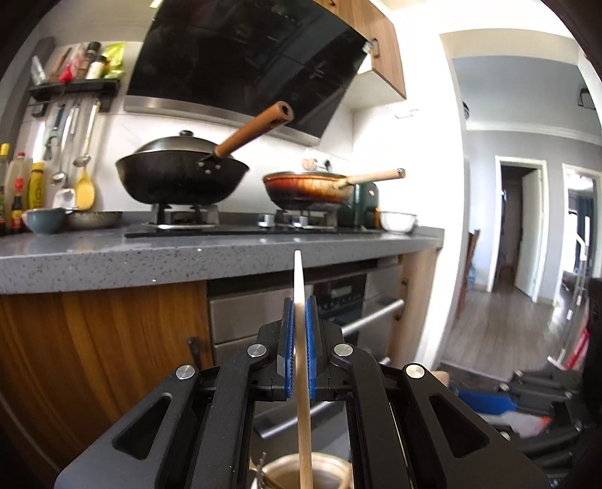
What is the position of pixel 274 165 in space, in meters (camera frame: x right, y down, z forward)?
(-0.120, -0.375, 0.996)

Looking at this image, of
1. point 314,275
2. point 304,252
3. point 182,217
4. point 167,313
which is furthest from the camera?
point 182,217

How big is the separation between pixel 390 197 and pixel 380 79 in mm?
628

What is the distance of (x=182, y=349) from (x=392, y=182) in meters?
1.186

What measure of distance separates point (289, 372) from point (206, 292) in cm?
27.5

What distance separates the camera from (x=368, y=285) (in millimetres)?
573

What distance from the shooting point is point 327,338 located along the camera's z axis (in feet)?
0.286

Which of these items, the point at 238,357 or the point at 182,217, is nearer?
the point at 238,357

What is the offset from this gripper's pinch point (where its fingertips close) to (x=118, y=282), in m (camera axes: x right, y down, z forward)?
(-0.204, 0.003, 0.067)

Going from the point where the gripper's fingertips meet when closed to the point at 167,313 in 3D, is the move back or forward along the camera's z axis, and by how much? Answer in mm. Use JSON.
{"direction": "forward", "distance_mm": 136}

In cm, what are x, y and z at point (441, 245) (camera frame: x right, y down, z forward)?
(65.8, -1.4, 94.2)

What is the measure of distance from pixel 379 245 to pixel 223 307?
37.4 centimetres

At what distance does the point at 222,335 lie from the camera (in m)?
0.326

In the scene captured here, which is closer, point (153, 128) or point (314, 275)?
point (314, 275)

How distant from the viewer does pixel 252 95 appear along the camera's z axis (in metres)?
0.728

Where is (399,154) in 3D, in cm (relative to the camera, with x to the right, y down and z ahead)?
(52.0, -50.0, 107.9)

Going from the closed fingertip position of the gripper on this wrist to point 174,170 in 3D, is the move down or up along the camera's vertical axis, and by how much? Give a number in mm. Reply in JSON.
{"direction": "up", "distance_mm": 186}

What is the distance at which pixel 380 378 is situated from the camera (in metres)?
0.062

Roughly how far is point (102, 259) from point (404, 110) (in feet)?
4.490

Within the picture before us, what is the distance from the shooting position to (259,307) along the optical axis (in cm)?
36.5

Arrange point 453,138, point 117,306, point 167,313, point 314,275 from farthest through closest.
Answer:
point 453,138 → point 314,275 → point 167,313 → point 117,306

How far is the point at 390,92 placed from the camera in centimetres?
95.1

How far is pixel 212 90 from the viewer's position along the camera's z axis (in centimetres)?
63.8

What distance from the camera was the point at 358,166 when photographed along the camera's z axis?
129.4 centimetres

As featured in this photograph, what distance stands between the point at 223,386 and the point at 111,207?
0.822 metres

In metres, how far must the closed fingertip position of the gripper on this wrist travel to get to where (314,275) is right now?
0.339

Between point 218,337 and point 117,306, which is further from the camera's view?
point 218,337
